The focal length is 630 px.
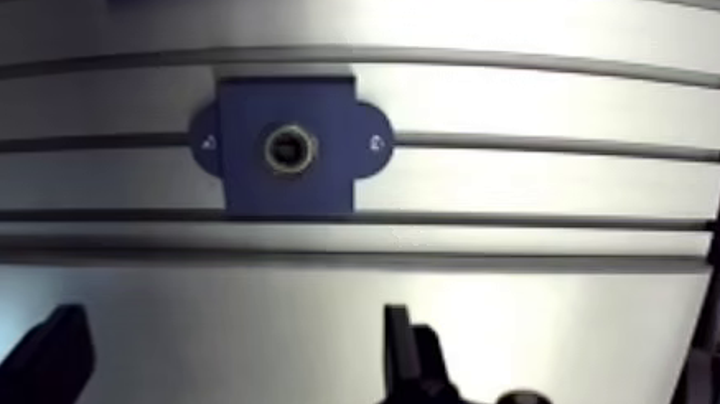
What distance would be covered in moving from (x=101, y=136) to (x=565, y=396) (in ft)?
1.202

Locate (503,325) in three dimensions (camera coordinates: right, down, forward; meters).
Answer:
(0.095, 0.081, 0.405)

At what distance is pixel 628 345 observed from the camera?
1.346 feet

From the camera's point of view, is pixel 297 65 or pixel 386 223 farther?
pixel 386 223

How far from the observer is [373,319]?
0.406 meters

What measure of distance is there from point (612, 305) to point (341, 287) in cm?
18.2

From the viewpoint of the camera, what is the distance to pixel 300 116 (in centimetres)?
34.0

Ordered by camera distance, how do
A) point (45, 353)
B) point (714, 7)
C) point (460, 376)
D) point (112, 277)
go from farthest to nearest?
1. point (460, 376)
2. point (112, 277)
3. point (714, 7)
4. point (45, 353)

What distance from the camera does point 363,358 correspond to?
1.374ft

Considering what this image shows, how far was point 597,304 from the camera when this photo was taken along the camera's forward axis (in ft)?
1.306

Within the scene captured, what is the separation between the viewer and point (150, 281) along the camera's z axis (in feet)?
1.297

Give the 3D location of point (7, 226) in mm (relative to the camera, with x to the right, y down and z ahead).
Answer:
(-245, 14, 391)

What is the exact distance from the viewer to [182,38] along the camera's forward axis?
346mm

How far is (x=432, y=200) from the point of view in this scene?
384mm

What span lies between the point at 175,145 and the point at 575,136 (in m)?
0.242

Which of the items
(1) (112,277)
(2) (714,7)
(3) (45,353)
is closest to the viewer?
(3) (45,353)

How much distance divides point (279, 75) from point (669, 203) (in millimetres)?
262

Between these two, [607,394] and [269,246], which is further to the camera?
[607,394]

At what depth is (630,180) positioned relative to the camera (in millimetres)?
378

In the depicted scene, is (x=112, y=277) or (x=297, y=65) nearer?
(x=297, y=65)

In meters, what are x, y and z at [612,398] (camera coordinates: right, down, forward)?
(0.189, 0.144, 0.429)

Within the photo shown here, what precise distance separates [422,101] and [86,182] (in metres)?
0.216

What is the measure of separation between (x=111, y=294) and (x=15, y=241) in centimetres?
8.2
